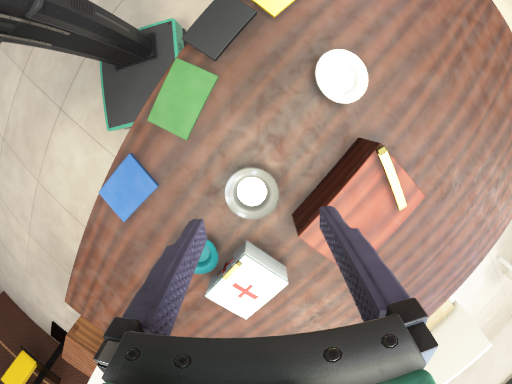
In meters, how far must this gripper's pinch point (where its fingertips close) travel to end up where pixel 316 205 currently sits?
0.249

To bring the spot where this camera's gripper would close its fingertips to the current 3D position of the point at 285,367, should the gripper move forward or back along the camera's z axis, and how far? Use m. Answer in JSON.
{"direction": "back", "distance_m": 0.122}

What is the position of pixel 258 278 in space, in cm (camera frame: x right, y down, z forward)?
(0.5, 16.8, 44.8)

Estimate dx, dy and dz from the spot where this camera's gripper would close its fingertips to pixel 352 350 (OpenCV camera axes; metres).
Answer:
(0.019, 0.016, -0.121)

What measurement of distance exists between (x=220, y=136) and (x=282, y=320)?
476mm

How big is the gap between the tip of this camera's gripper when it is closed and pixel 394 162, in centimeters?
28.4

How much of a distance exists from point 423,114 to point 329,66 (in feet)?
0.742

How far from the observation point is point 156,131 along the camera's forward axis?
16.67 inches

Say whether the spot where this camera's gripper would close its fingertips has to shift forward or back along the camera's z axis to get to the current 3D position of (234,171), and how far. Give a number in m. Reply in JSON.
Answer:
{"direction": "forward", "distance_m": 0.278}

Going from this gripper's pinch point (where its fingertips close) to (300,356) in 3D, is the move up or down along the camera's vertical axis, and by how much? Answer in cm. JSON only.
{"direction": "down", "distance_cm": 1.7}

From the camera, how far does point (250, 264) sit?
438 millimetres

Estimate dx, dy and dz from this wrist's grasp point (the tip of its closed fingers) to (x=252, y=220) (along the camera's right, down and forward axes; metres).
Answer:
(-0.011, 0.034, 0.308)

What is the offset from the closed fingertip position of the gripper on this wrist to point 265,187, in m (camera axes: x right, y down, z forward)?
(0.014, -0.031, 0.281)

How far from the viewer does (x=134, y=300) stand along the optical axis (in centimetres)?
8.5

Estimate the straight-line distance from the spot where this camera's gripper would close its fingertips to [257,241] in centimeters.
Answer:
33.2

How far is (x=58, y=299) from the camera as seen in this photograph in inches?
64.66

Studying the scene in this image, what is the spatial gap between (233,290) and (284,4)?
557 millimetres

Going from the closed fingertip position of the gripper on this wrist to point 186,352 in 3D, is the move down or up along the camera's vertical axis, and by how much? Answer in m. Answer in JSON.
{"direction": "down", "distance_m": 0.019}

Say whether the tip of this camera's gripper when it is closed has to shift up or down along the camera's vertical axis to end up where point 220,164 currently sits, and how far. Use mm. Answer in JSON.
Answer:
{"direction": "up", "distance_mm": 73}

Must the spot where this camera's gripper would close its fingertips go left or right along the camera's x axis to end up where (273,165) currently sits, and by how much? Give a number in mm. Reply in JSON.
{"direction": "right", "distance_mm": 28}
